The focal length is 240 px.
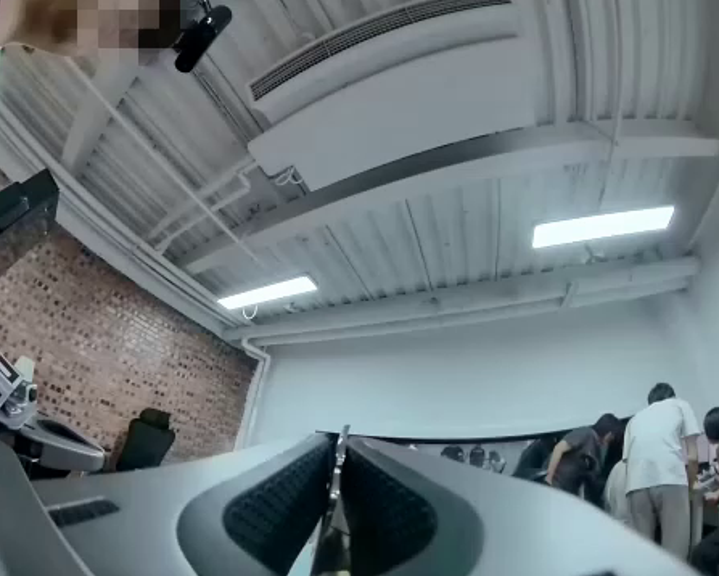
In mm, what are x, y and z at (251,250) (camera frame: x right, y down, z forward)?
(-899, -327, 1917)

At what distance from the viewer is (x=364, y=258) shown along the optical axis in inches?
93.44

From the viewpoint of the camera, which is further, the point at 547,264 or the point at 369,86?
the point at 547,264

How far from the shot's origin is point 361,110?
3.538 ft

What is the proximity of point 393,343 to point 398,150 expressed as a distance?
207.2 cm

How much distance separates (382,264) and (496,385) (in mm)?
1643

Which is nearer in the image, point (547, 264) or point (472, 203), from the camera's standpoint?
point (472, 203)

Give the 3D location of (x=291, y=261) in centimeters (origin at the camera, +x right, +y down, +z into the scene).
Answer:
(-69.4, -27.9, 244.0)

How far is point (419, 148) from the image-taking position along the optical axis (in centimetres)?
122.4

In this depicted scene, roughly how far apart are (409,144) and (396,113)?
0.587 feet

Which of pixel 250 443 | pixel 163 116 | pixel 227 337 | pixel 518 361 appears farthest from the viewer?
pixel 227 337

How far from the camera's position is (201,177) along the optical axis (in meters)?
1.65

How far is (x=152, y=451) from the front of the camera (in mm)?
1381

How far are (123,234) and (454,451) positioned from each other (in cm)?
385.1

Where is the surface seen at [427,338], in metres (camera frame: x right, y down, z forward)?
(0.760, 0.560, 2.640)

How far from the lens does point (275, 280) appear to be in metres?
1.88

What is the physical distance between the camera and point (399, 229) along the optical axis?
2.08 meters

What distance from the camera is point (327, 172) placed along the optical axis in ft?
4.48

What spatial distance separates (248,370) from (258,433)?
907 mm

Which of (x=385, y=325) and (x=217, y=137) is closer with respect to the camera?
(x=217, y=137)

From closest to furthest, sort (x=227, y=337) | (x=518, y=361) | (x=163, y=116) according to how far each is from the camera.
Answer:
(x=163, y=116) < (x=518, y=361) < (x=227, y=337)

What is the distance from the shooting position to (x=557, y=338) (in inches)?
81.46

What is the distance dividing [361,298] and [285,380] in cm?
147.8
